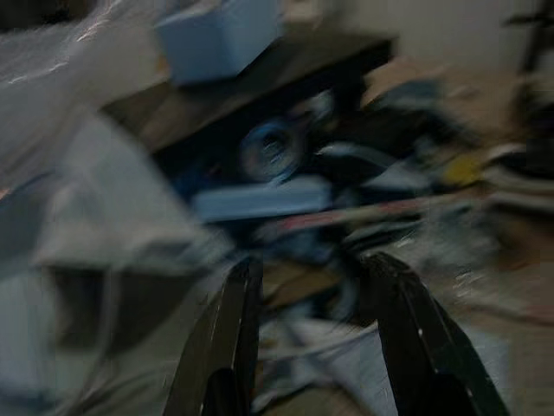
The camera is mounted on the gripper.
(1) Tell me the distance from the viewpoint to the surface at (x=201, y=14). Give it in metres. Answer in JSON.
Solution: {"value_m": 0.26}
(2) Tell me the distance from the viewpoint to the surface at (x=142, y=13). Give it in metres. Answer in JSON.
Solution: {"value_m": 0.27}
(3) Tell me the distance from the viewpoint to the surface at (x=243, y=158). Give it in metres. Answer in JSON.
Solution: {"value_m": 0.27}
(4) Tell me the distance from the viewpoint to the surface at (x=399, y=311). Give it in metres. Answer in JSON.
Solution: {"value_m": 0.09}
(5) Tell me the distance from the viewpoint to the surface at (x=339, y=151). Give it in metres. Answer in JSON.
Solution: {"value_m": 0.30}
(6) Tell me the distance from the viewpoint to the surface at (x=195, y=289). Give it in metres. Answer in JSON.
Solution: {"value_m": 0.19}
